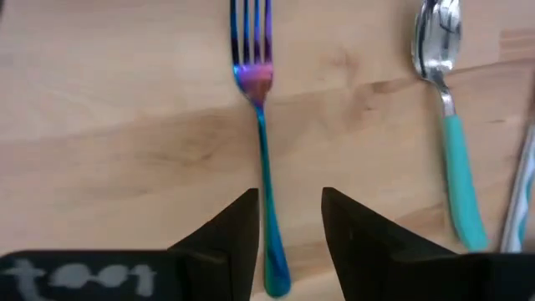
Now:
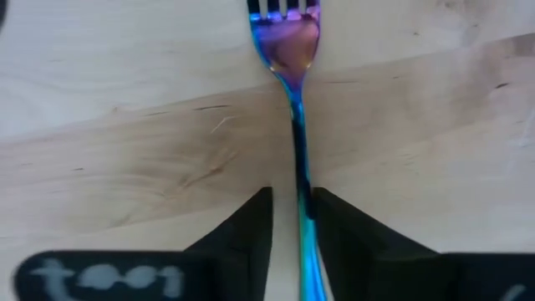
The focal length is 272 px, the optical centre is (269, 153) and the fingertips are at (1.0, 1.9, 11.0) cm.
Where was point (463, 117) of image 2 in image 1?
[349, 127]
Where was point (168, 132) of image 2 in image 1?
[176, 131]
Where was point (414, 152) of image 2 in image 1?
[324, 146]
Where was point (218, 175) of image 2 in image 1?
[208, 159]
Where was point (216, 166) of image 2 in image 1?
[206, 154]
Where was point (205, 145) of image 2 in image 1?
[198, 140]
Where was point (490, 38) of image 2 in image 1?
[360, 82]
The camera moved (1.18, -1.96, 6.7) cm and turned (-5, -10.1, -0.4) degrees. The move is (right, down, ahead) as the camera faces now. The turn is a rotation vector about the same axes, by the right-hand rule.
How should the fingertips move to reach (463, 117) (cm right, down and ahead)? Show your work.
In image 1: (349, 127)
Lens distortion: small
Corrected for the turn = (349, 127) rotated by (5, 10.1, 0.4) degrees = (406, 101)
Disparity in x = 406 - 463 = -57 px
Pixels from centre = 406 - 269 = 137 px
Depth = (focal length * move right - pixels from centre * move ahead) / disparity = (272 * 1.18 - 137 * 6.7) / (-57) = (320.96 - 917.9) / (-57) = -596.94 / (-57) = 10.5 cm
Right of the camera = (x - centre x) * depth / focal length = (463 - 269) * 10.5 / 272 = 7.5 cm
Down from the camera = (y - centre y) * depth / focal length = (117 - 153) * 10.5 / 272 = -1.4 cm
From the fingertips = (right, down, depth) - fingertips = (7.5, -1.4, 10.5) - (1.0, 1.9, 11.0) = (6.5, -3.3, -0.5) cm
Is that point where the fingertips would close? no
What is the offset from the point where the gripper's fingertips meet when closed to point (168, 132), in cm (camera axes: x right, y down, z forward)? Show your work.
In image 1: (176, 131)
Lens distortion: small
Corrected for the turn = (176, 131) rotated by (5, 10.1, 0.4) degrees = (227, 108)
Disparity in x = 227 - 168 = 59 px
Pixels from centre = 227 - 269 = -42 px
Depth = (focal length * move right - pixels from centre * move ahead) / disparity = (272 * 1.18 - (-42) * 6.7) / 59 = (320.96 - (-281.4)) / 59 = 602.36 / 59 = 10.2 cm
Right of the camera = (x - centre x) * depth / focal length = (168 - 269) * 10.2 / 272 = -3.8 cm
Down from the camera = (y - centre y) * depth / focal length = (132 - 153) * 10.2 / 272 = -0.8 cm
From the fingertips = (right, down, depth) - fingertips = (-3.8, -0.8, 10.2) - (1.0, 1.9, 11.0) = (-4.8, -2.7, -0.8) cm
Is that point where the fingertips would close? no
